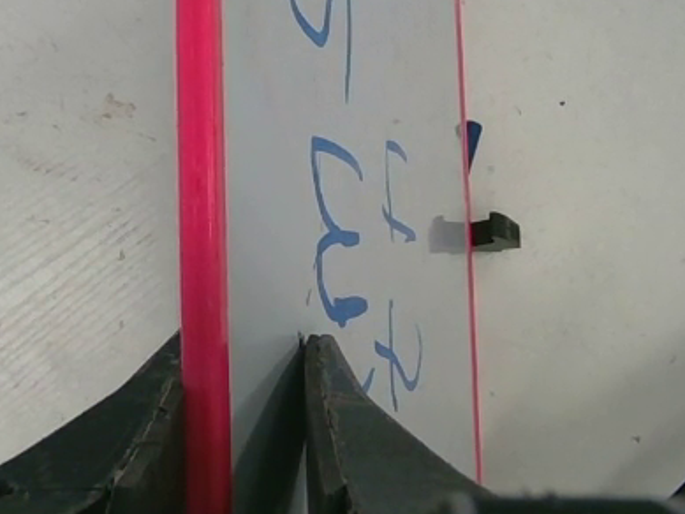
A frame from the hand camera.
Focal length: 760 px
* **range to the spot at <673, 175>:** 46.1 centimetres
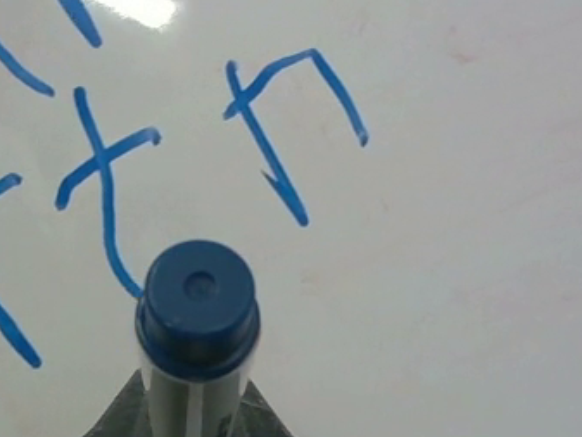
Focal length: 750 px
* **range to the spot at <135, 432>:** 10.3 centimetres
